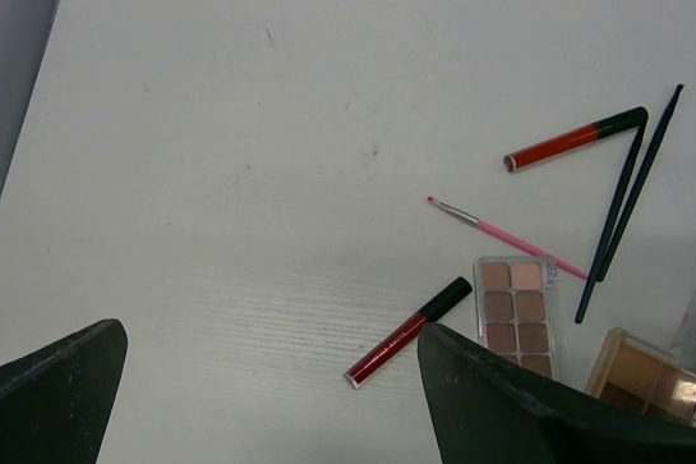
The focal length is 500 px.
If this photo were flipped top-to-bottom, on which side would the red lip tube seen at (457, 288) appear, left or right?
right
Which side of the photo is the red lip tube not on, left or right?
left
To line up the gripper with the long eyeshadow palette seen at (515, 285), which way, left or right, should the gripper be moved in the camera's view?
right
Splitting the photo down the middle, which half would be safe to throw away if the long eyeshadow palette is needed, left or right?
left
